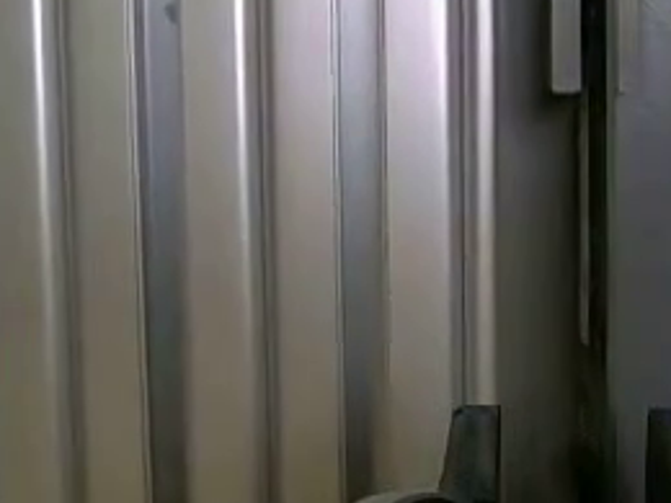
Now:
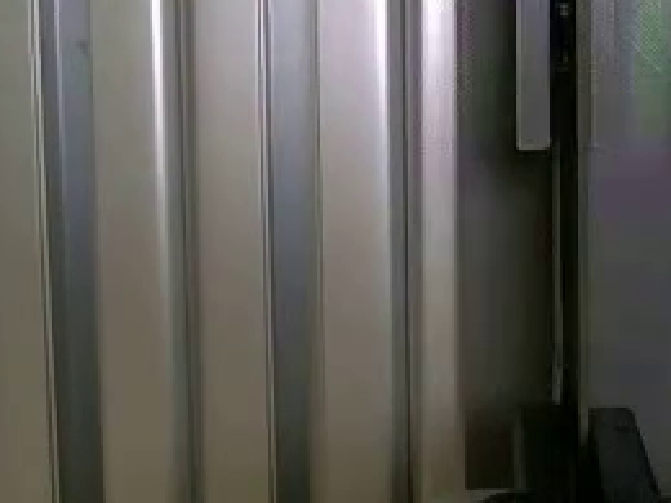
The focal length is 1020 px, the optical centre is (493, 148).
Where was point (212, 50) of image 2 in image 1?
[291, 12]
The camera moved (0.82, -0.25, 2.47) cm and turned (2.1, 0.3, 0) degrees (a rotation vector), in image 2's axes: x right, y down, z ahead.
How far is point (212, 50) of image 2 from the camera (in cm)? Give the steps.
Match in image 1: (291, 12)
Lens distortion: small
With the camera's turn undone = (291, 12) rotated by (-2.1, -0.3, 0) degrees = (286, 50)
Disparity in x = 286 − 212 = 74 px
Pixels from centre = 286 − 493 = -207 px
Depth = (focal length × move right − pixels from centre × move ahead) ÷ disparity = (1020 × 0.82 − (-207) × 2.47) ÷ 74 = (836.4 − (-511.29)) ÷ 74 = 1347.69 ÷ 74 = 18.2 cm
